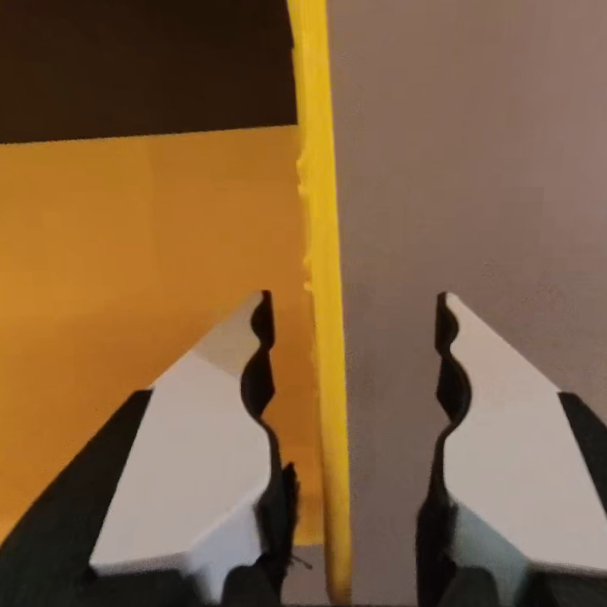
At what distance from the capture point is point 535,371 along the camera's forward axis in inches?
3.58

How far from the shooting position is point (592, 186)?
172 millimetres

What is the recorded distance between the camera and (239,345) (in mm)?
108

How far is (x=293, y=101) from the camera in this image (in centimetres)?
16.4

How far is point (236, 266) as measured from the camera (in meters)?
0.187

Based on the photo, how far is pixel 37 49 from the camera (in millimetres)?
141

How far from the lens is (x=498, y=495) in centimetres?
6.5

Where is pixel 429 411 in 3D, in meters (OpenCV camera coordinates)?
(0.055, 0.046, 0.176)

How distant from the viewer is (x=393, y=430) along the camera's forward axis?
178mm

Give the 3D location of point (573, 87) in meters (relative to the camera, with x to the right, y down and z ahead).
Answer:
(0.112, -0.087, 0.175)

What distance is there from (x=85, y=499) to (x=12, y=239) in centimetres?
16.1

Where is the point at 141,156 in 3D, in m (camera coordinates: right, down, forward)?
(-0.063, -0.058, 0.194)

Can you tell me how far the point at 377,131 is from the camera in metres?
0.185
